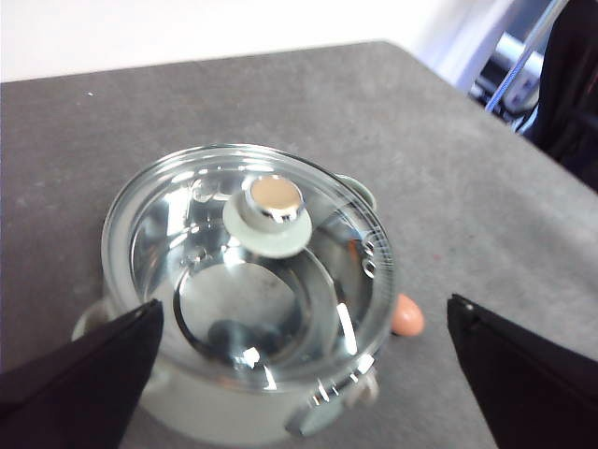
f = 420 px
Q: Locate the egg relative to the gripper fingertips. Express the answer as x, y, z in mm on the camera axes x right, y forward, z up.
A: 115, 346, -79
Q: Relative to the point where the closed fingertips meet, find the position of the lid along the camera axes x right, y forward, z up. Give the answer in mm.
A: -58, 330, -59
